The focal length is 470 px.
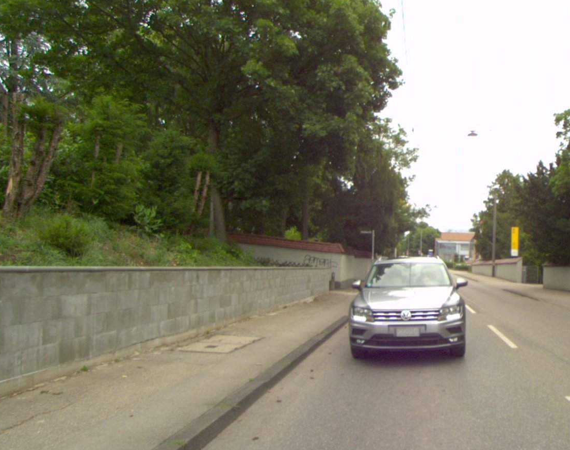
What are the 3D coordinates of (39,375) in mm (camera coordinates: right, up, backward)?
(-2403, -1596, -5671)

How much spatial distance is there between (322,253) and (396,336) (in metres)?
17.0

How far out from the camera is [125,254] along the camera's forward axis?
1039cm

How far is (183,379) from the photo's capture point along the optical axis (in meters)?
6.41

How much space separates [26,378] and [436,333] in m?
4.68

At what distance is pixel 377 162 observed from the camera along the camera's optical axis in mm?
26832

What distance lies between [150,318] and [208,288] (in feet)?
6.38

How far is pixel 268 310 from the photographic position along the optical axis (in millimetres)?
12858

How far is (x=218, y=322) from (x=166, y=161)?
5114 millimetres

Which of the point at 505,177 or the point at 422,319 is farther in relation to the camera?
the point at 505,177

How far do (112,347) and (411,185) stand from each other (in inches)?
1231

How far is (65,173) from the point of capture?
1120cm

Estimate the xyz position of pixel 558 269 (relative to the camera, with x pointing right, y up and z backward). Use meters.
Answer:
(16.13, -2.49, -24.48)

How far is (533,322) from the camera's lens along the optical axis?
11.2 meters

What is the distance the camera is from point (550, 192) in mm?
21833

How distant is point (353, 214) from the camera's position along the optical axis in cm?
2624

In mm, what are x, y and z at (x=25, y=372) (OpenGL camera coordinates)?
(-2442, -1513, -5494)

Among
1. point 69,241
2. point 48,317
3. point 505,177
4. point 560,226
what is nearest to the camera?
point 48,317

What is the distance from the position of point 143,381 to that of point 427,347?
3662 mm

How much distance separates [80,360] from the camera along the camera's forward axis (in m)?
6.21

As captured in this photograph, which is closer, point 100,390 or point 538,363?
point 100,390

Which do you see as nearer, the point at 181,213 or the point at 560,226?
the point at 181,213

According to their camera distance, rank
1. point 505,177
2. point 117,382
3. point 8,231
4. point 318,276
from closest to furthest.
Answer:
point 117,382 → point 8,231 → point 318,276 → point 505,177
